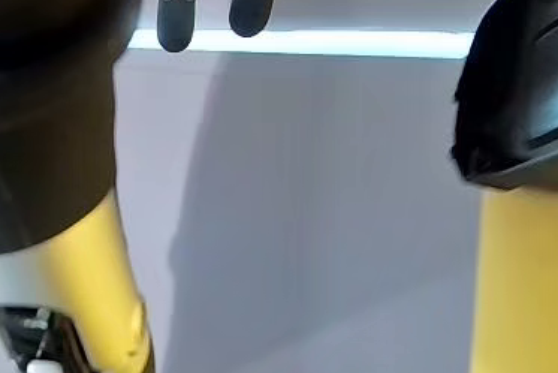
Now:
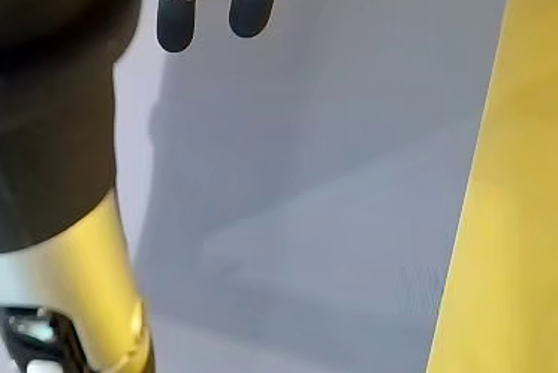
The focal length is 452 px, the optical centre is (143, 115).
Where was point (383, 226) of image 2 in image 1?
[424, 351]
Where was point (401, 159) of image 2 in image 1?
[433, 282]
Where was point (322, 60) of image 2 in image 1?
[346, 185]
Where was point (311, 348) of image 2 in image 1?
out of view
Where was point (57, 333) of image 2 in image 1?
on the gripper
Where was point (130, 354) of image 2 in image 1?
on the gripper
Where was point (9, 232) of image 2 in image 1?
on the gripper
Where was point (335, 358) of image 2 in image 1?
out of view
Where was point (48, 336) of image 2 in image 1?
on the gripper
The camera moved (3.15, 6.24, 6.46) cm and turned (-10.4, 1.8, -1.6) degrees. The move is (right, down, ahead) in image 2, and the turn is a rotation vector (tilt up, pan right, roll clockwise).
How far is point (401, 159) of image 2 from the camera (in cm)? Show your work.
Same point in image 1: (433, 282)
Lens distortion: small
Without the rotation = (433, 282) rotated by (10.4, -1.8, 1.6) degrees = (397, 199)
Disparity in y = 199 − 159 = 40 px
Pixels from centre = 199 − 115 = 84 px
Depth = (focal length × move down − pixels from centre × move ahead) / disparity = (452 × 6.24 − 84 × 6.46) / 40 = (2820.48 − 542.64) / 40 = 2277.84 / 40 = 56.9 cm
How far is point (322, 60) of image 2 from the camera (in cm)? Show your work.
Same point in image 1: (346, 185)
Lens distortion: small
Without the rotation = (346, 185) rotated by (10.4, -1.8, 1.6) degrees = (326, 107)
Disparity in y = 107 − 60 = 47 px
Pixels from centre = 107 − 115 = -8 px
Depth = (focal length × move down − pixels from centre × move ahead) / disparity = (452 × 6.24 − (-8) × 6.46) / 47 = (2820.48 − (-51.68)) / 47 = 2872.16 / 47 = 61.1 cm
